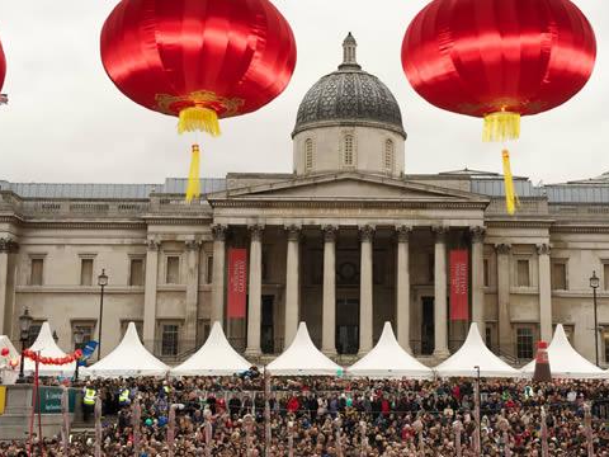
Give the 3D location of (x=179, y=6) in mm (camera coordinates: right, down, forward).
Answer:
(-1429, -2533, 11716)

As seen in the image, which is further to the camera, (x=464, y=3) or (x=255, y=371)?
(x=255, y=371)

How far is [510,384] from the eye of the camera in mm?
42058

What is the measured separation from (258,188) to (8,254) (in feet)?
54.2

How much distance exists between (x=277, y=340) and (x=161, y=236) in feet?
31.6

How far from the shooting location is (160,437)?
1138 inches

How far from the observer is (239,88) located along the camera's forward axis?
1259 centimetres

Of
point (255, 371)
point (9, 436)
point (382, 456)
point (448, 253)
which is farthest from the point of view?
point (448, 253)

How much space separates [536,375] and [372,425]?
10.6 metres

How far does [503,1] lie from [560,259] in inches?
2140

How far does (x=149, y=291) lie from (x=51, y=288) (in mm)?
6555

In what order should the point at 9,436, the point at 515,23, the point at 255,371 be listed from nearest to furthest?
the point at 515,23 < the point at 9,436 < the point at 255,371

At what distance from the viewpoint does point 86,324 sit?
6419cm

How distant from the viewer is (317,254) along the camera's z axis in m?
63.2

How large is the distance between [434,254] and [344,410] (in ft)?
87.2

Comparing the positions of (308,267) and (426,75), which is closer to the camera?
(426,75)

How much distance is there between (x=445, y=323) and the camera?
57.7 meters

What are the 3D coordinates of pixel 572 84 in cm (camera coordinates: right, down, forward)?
(329, -177, 1242)

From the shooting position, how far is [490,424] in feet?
106

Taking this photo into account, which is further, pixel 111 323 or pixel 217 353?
pixel 111 323

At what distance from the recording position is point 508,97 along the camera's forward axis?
12.6 m

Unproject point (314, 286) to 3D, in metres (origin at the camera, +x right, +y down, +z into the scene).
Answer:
(0.59, 3.56, 62.83)

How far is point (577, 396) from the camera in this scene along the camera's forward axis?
37690mm
